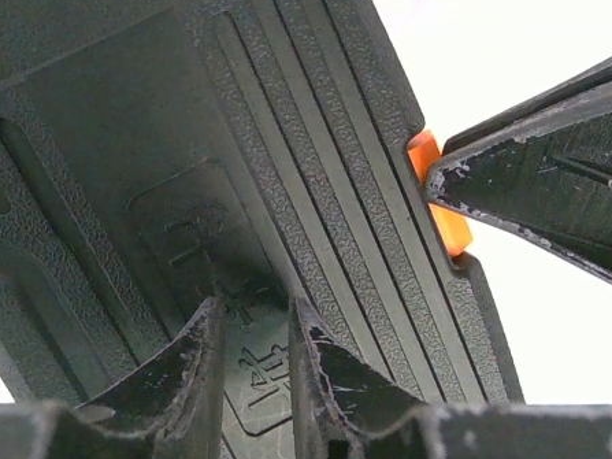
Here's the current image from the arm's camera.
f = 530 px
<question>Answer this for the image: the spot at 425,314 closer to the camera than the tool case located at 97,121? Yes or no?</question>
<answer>No.</answer>
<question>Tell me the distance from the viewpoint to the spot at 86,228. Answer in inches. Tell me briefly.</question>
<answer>The spot at 86,228 sits about 5.1 inches away.</answer>
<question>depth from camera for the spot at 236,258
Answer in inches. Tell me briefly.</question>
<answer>Looks like 5.5 inches.</answer>
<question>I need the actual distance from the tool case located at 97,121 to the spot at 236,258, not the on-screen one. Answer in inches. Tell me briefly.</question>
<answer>Roughly 1.9 inches in a straight line.</answer>
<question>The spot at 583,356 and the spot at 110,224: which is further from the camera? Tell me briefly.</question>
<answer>The spot at 583,356 is further away.</answer>
